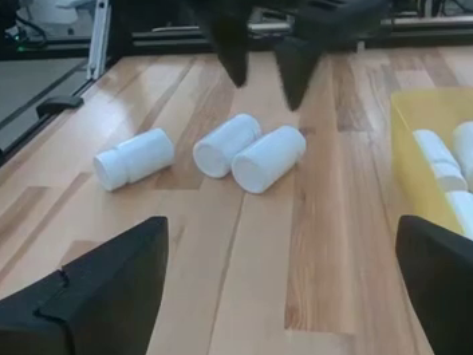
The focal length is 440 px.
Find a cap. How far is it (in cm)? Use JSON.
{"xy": [111, 170], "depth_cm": 39.5}
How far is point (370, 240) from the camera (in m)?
0.332
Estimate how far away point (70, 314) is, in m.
0.061
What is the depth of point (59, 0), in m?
3.513
